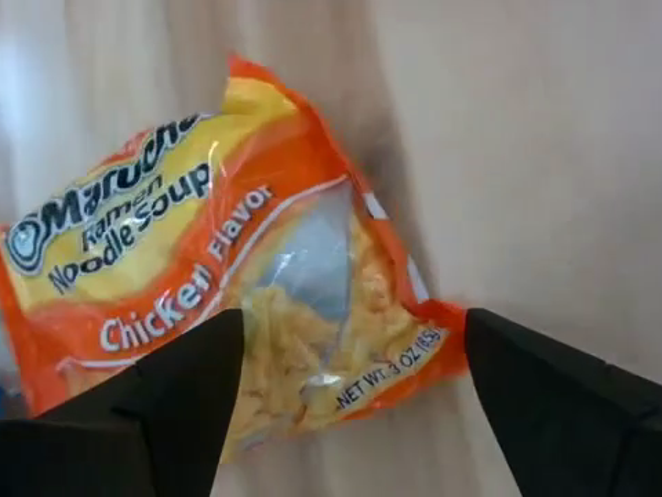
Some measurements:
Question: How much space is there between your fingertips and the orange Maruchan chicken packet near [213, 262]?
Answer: From the fingertips, the distance to the orange Maruchan chicken packet near [213, 262] comes to 1.7 in.

